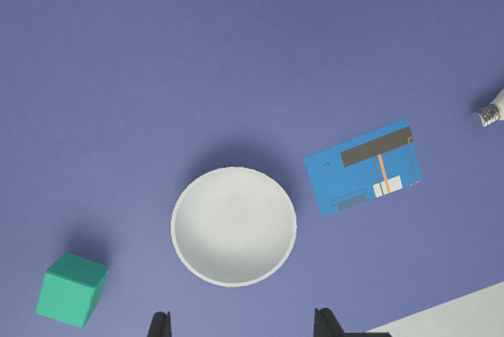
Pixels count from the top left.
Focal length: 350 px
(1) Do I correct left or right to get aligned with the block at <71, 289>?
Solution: Left
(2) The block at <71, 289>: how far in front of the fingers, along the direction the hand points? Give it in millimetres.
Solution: About 125 mm
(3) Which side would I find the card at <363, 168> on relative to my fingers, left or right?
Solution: Right
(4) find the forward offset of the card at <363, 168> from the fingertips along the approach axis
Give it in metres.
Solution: About 0.16 m
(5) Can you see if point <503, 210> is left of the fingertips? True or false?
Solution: False
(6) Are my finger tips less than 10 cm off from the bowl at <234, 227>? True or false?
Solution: False
